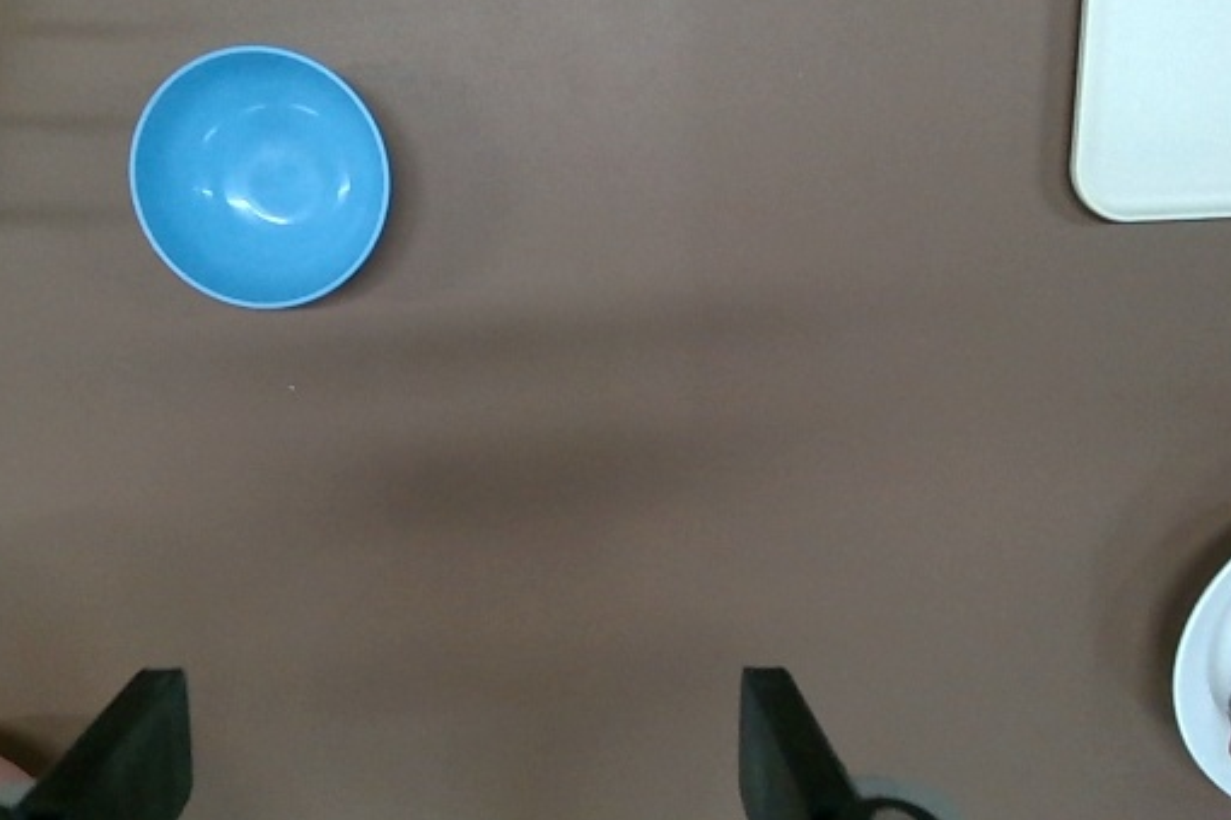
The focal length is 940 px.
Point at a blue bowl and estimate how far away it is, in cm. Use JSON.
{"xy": [259, 170], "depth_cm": 51.8}
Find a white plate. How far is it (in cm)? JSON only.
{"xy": [1212, 633], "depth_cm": 58.1}
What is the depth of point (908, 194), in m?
0.54
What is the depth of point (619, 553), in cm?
57.8
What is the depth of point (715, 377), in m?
0.56
